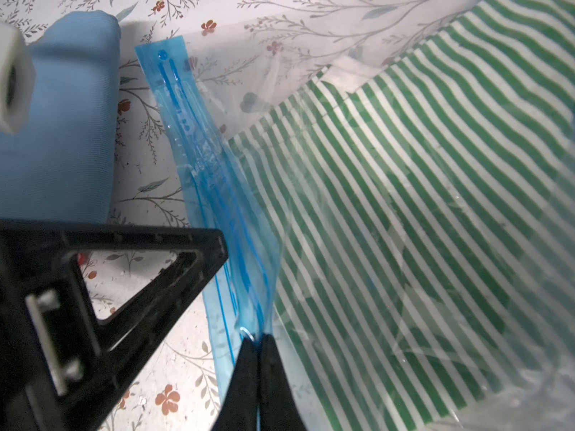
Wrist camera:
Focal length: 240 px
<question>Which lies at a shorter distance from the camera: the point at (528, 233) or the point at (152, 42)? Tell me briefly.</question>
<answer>The point at (528, 233), it seems.</answer>
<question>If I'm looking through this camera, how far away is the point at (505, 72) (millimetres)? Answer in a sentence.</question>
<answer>Its depth is about 165 millimetres.</answer>
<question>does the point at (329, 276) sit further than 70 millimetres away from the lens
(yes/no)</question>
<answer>yes</answer>
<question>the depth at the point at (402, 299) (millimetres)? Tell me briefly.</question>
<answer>About 151 millimetres.</answer>
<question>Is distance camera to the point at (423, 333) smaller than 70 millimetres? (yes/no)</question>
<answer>no</answer>
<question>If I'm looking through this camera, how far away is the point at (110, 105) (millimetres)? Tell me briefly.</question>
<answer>Close to 177 millimetres.</answer>
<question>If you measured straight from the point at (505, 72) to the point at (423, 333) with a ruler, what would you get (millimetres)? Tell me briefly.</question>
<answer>Around 159 millimetres, point to point.</answer>
